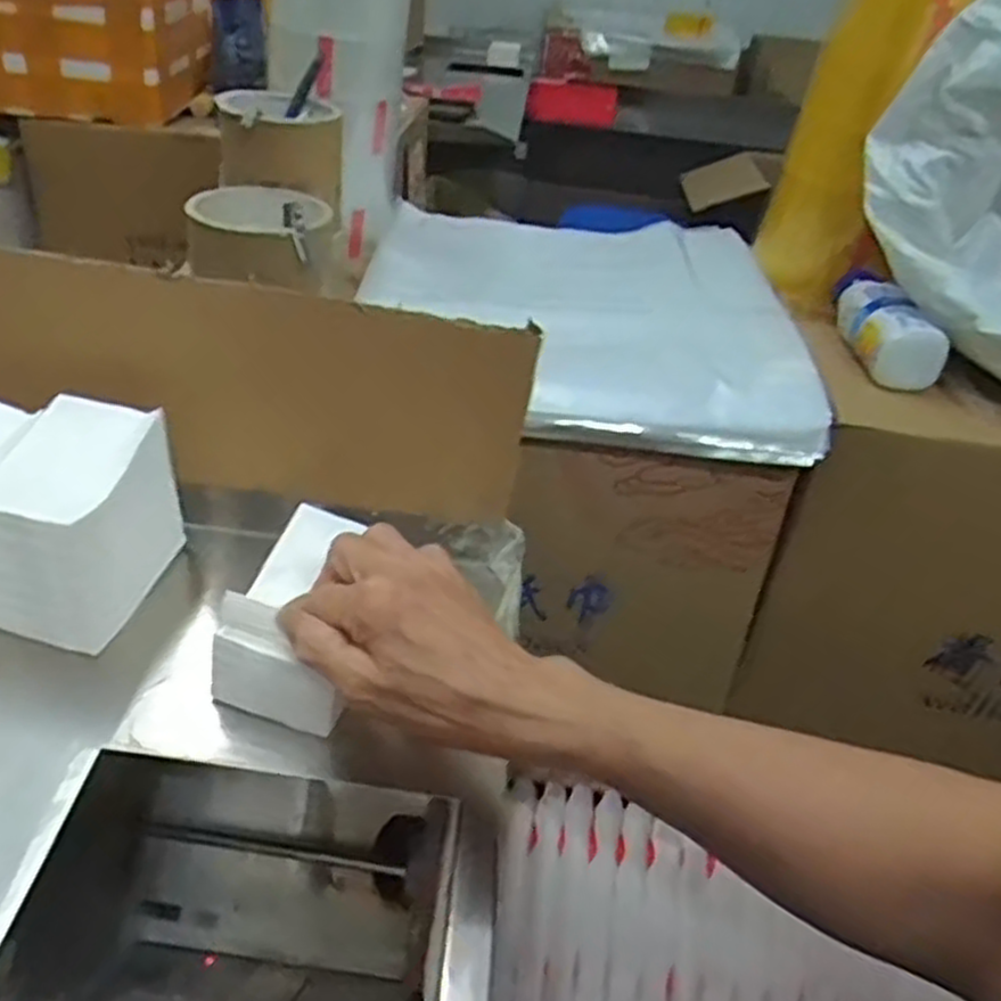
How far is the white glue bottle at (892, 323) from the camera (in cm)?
67.9
